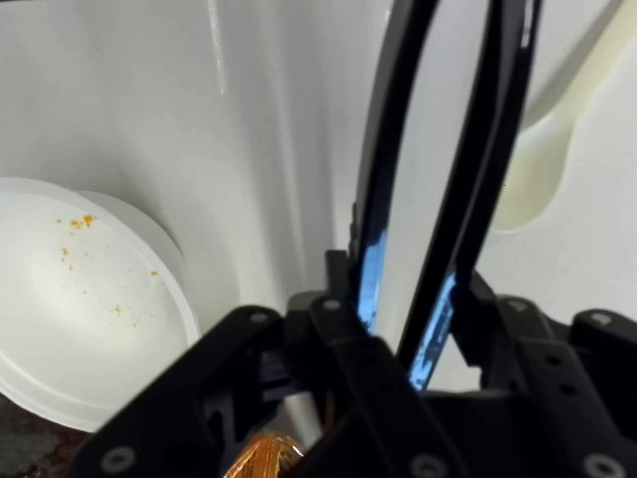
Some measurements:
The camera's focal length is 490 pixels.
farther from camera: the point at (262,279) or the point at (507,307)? point at (262,279)
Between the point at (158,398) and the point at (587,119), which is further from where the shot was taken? point at (587,119)
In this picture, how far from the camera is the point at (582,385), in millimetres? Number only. 91
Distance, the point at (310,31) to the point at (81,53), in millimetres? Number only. 115
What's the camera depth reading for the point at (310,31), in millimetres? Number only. 212
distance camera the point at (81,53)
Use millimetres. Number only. 236
